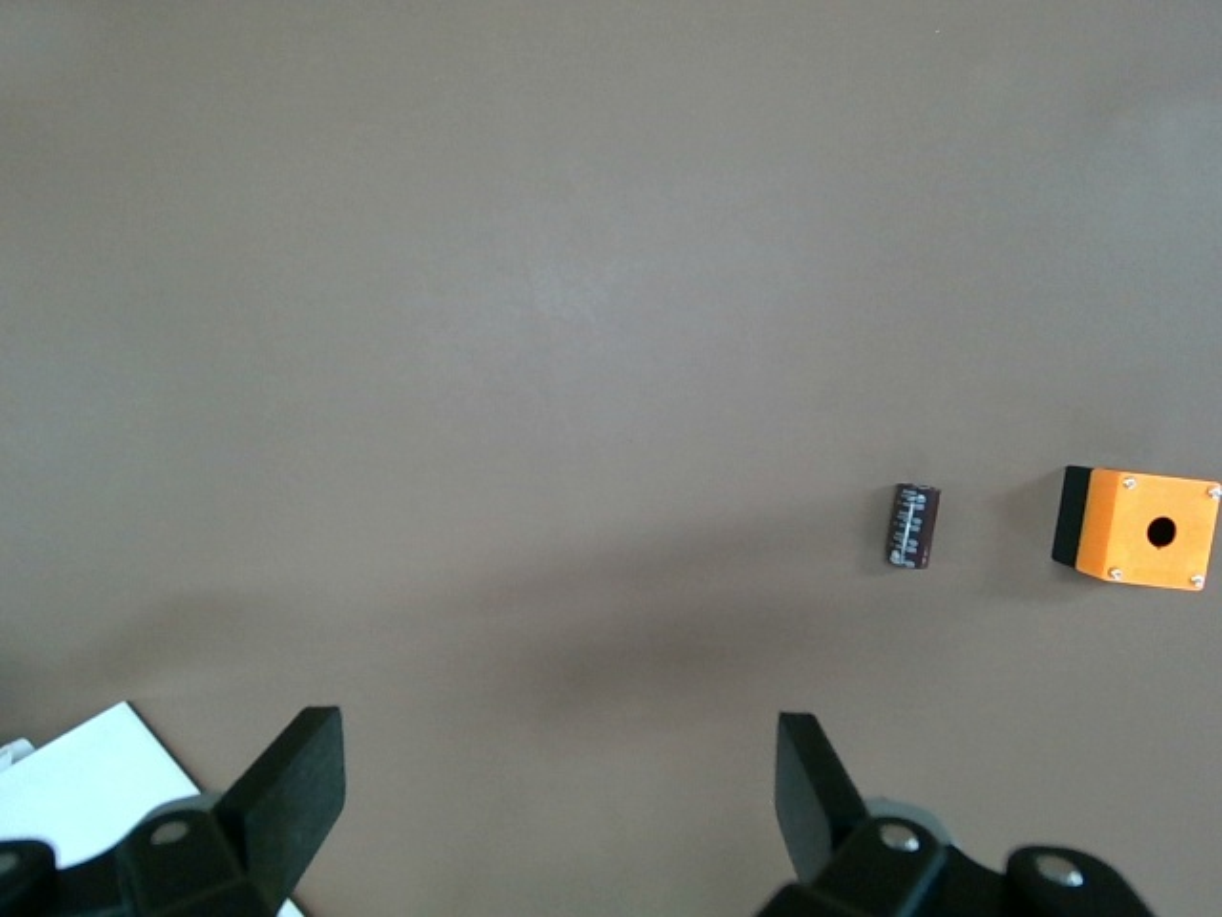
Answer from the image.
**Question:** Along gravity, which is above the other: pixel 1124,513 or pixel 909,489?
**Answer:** Pixel 1124,513 is higher.

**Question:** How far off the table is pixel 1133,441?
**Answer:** It's 0.000 m up.

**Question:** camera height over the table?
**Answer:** It's 0.565 m up.

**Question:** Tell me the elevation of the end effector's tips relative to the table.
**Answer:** The tips are 0.408 m up.

